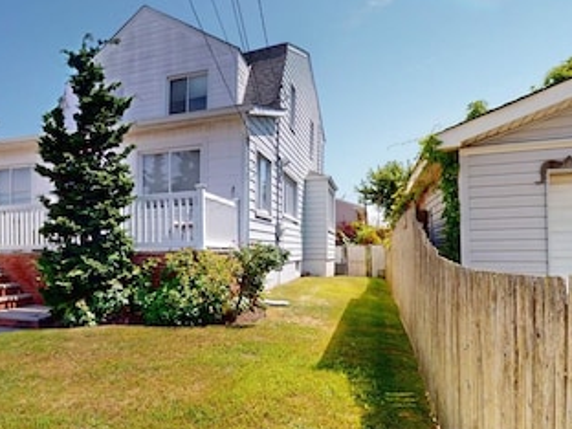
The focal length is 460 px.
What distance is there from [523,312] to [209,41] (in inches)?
513

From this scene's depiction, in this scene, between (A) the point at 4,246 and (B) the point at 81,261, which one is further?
(A) the point at 4,246

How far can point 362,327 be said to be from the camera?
818 cm

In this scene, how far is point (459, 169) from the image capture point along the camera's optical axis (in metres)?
8.01

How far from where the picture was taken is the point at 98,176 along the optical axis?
25.5 feet

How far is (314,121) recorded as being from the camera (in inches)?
823

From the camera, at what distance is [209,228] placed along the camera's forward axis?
31.0 feet

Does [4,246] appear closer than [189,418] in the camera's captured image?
No

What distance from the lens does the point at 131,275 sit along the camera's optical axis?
8.29 metres

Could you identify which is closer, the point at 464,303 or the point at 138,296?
the point at 464,303

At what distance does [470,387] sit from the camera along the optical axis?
284 cm

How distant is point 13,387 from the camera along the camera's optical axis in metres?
4.00

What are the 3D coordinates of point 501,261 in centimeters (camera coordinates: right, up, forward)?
(303, -75, 781)

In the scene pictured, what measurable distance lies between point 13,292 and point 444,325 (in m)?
8.93

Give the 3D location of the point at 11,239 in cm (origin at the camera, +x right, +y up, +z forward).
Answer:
(-635, -53, 941)

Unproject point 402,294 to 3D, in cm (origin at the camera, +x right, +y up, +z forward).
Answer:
(207, -156, 943)

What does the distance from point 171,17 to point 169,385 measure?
40.2 ft

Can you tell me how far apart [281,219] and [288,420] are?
37.1 ft

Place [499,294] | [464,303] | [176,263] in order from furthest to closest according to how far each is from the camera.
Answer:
[176,263] > [464,303] > [499,294]

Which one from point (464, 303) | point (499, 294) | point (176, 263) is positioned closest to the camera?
point (499, 294)

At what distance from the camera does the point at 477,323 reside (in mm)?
2722

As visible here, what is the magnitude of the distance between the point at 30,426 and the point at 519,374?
3312mm

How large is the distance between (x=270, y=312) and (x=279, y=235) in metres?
5.65
